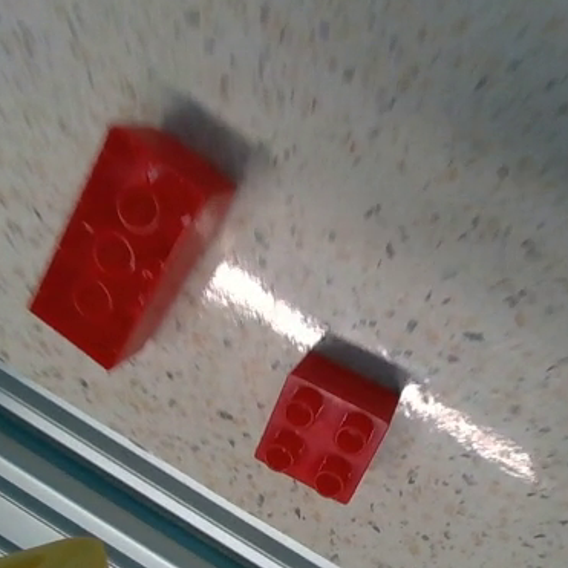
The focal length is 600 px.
Q1. Trimming the image from the bottom edge upward, which of the aluminium rail at pixel <77, 430> or the long red lego at pixel <132, 244> stays visible longer?
A1. the long red lego

Q2. If this image were projected onto a thin translucent screen, which side of the small square red lego at pixel <326, 426> would the long red lego at pixel <132, 244> seem to be on, left or right, to someone standing beside the projector?
A2. left

Q3. In a mirror-image copy of this photo, is the long red lego at pixel <132, 244> to the left or right of the small square red lego at pixel <326, 426>?
A3. right

Q4. For 'the gripper does not have the aluminium rail at pixel <77, 430> on its ___ side' to be accurate in the camera view, which word goes in the blank, left or right?
A4. right

